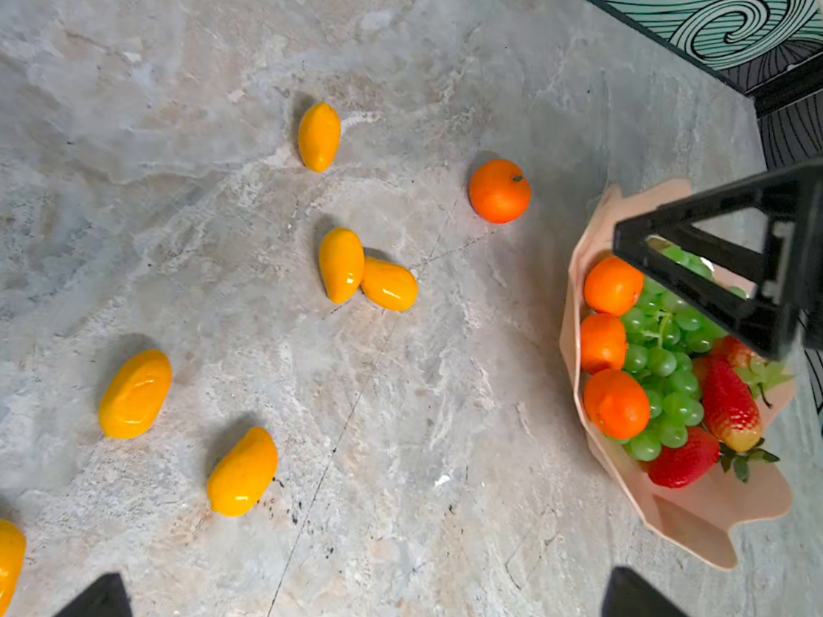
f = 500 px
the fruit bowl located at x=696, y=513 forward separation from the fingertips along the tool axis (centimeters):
18.3
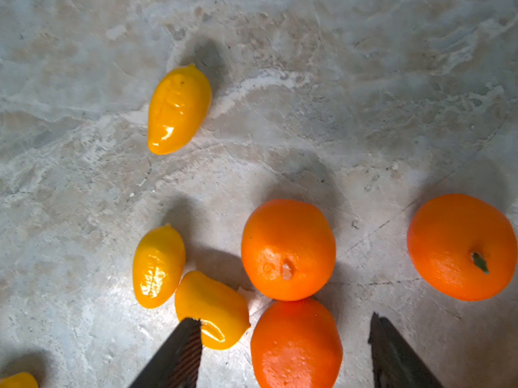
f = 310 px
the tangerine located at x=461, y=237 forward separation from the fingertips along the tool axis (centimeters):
3.8
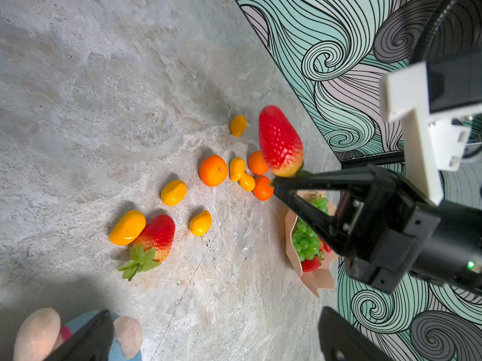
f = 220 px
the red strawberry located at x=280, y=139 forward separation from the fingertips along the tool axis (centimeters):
11.5
